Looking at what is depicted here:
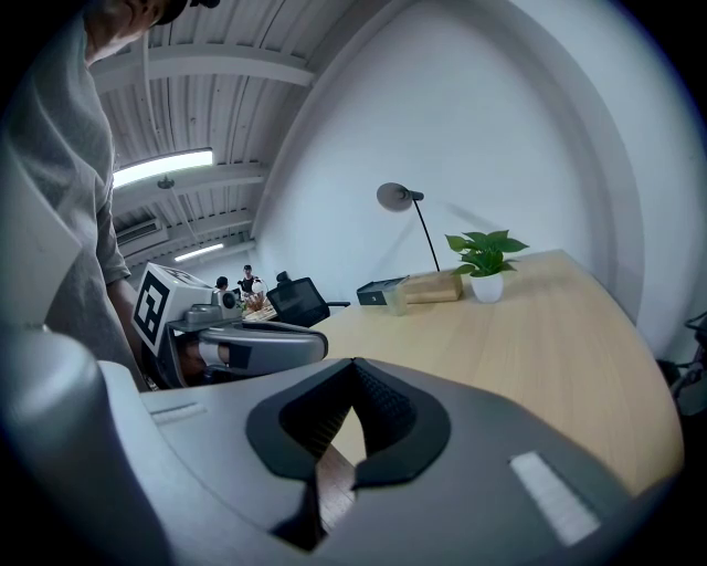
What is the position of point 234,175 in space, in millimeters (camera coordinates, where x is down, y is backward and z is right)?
(-1530, -1880, -1752)

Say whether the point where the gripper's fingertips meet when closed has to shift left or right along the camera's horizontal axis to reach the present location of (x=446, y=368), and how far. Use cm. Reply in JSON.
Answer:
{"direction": "right", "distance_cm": 17.5}

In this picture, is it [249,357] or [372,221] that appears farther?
[372,221]

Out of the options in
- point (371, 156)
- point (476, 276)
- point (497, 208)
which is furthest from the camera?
point (371, 156)

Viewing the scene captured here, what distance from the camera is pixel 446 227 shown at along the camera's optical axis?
34.02 inches

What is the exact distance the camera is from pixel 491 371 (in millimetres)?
206

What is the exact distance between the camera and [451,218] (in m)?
0.829

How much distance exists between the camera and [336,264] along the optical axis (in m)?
1.776

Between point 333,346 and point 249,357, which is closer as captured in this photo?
point 249,357

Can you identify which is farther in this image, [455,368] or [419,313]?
[419,313]

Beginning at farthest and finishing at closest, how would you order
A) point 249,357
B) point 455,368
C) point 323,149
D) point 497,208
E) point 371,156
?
point 323,149 → point 371,156 → point 497,208 → point 455,368 → point 249,357

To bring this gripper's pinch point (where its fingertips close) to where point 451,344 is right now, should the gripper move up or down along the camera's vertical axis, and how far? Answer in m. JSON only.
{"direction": "down", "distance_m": 0.086}

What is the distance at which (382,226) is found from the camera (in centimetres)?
119.1

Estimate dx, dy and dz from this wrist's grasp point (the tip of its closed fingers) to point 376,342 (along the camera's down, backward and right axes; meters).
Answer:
(0.121, -0.342, 0.066)

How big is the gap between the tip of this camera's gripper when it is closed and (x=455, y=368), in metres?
0.258

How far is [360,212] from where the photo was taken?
1.294m

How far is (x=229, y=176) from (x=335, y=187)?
180.1 cm

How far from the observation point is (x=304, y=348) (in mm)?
120

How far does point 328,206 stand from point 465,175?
1.210 metres

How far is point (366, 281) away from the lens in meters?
1.524

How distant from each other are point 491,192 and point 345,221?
44.35 inches

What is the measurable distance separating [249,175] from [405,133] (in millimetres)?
2356

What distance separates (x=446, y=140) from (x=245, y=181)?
8.798 feet

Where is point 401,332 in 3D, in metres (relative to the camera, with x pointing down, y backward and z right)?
(0.148, -0.453, 0.132)

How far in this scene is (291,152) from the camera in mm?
1685

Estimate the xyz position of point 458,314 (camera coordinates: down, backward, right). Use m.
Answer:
(0.095, -0.414, 0.288)

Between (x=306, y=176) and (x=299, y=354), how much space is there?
2002mm
